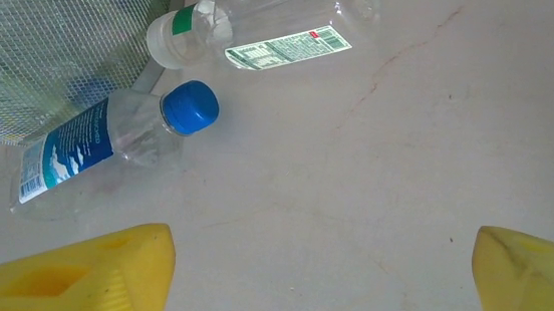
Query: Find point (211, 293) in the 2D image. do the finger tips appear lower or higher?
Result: The finger tips are higher in the 2D image.
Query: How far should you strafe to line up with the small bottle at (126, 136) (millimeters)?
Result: 119 mm to the left, approximately.
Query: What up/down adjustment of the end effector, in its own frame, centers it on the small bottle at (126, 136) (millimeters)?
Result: Go 53 mm down.
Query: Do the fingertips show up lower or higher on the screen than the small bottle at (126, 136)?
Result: In the photo, the fingertips appear lower than the small bottle at (126, 136).
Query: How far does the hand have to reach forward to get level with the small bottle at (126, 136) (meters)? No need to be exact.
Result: That'd be 0.13 m.
